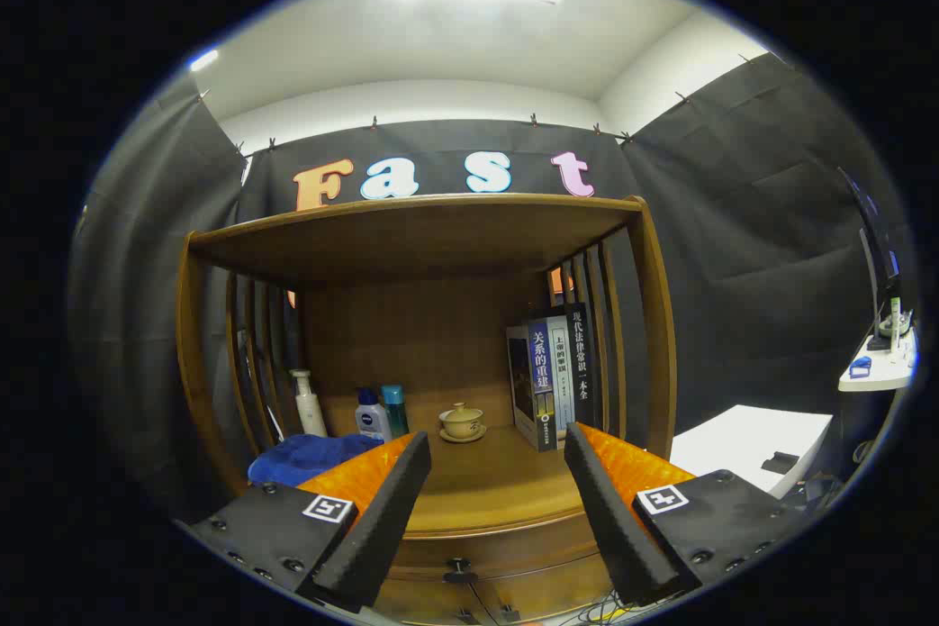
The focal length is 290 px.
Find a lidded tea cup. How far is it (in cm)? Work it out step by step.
Position in the image: (461, 421)
Endpoints: (438, 423), (483, 423)
Size in pixels = 483 − 438 = 45 px
Physical size ≈ 7.7 cm
Depth = focal length × physical size / size in pixels = 290 × 7.7 / 45 = 49.6 cm
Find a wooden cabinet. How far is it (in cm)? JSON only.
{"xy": [647, 338], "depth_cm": 29.3}
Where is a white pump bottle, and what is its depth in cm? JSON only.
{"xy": [307, 403], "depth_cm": 41.7}
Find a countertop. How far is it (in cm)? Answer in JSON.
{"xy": [494, 495], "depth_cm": 29.5}
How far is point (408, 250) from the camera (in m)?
0.365
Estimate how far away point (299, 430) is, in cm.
39.5
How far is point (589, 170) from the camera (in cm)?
113.8
